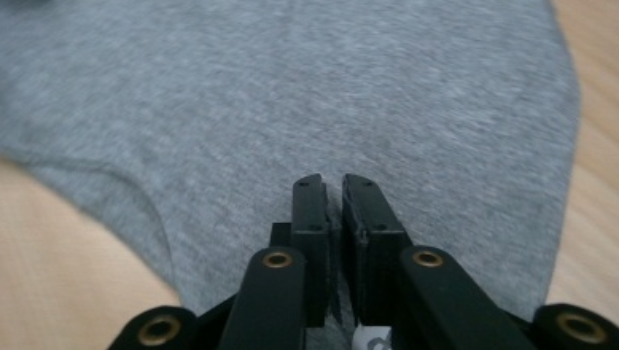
Taking depth into account, what's the distance between the point at (163, 19) and the point at (285, 88)?
A. 201 millimeters B. 67 millimeters C. 116 millimeters D. 38 millimeters
Answer: B
What distance separates the point at (556, 260) from the point at (264, 32)?
A. 44 millimeters B. 124 millimeters C. 63 millimeters D. 88 millimeters
Answer: B
How far away from the viewer does the point at (50, 97) sit?
A. 119 millimeters B. 64 millimeters C. 220 millimeters D. 35 millimeters
Answer: A
For the point at (116, 70) and the point at (556, 260), which is farther from the camera?
A. the point at (116, 70) B. the point at (556, 260)
Answer: A
What's the depth of the point at (264, 32) in this frame?
A. 136 millimeters B. 224 millimeters C. 83 millimeters
Answer: A
